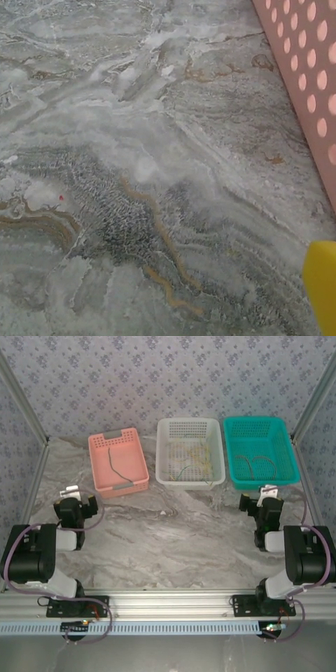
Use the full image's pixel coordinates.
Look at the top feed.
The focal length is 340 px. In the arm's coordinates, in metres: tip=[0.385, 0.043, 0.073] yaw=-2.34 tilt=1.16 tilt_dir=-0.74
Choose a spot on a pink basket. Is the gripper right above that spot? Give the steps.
Pink basket: pixel (332, 52)
Where the gripper would land: (137, 312)
Error right in the picture ≈ 0.084 m
Error up in the picture ≈ 0.084 m
Picture right, in the arm's axes = (cos(yaw), sin(yaw)) = (cos(-2.34), sin(-2.34)) = (-0.696, -0.718)
Picture up, in the arm's axes = (-sin(yaw), cos(yaw)) = (0.718, -0.696)
Move = error right × picture right + error up × picture up = 0.084 × (-0.696, -0.718) + 0.084 × (0.718, -0.696) = (0.002, -0.119) m
Goal = tip + move = (0.385, 0.043) + (0.002, -0.119) = (0.387, -0.076) m
Length of the move = √(0.002² + (-0.119)²) = 0.119 m
Lined up (within 0.02 m)? 0.119 ≥ 0.02, so no
